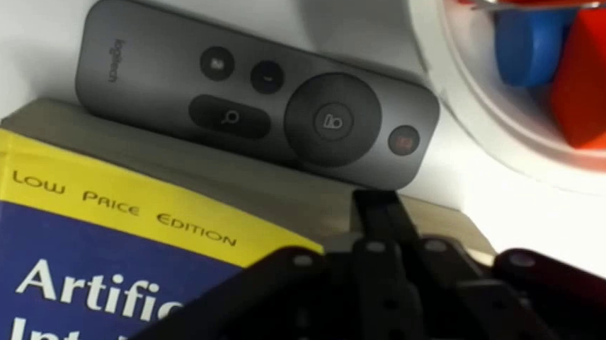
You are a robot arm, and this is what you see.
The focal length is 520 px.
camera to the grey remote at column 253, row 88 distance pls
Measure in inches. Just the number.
7.9

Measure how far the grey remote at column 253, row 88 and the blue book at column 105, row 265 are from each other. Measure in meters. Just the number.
0.085

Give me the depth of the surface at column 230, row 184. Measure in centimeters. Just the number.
18.0

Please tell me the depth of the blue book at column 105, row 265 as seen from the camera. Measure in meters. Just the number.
0.180

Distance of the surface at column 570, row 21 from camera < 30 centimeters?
Yes

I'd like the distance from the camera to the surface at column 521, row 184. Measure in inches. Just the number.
9.2

